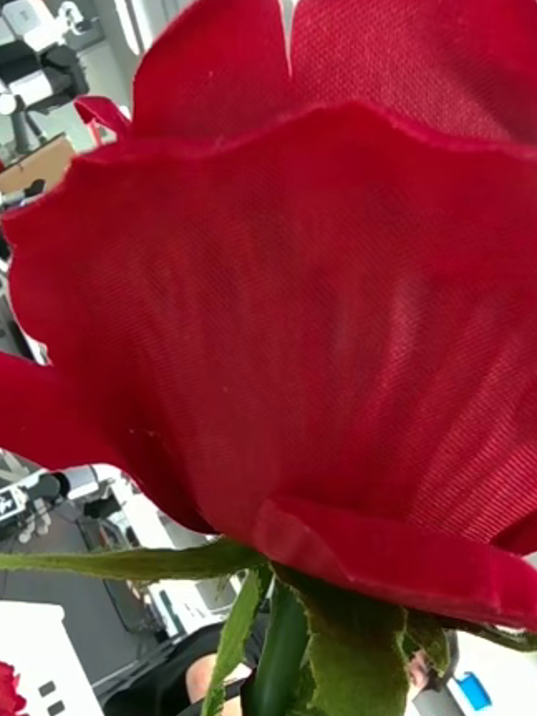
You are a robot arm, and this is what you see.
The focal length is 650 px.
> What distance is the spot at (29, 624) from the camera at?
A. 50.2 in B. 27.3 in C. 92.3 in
B. 27.3 in
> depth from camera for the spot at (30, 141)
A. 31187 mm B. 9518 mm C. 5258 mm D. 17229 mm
C. 5258 mm
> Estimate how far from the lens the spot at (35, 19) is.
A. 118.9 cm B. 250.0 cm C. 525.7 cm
B. 250.0 cm
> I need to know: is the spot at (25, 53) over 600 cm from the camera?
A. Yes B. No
B. No
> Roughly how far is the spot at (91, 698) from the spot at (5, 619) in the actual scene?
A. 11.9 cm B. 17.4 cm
B. 17.4 cm
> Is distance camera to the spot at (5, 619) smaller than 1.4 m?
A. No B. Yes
B. Yes
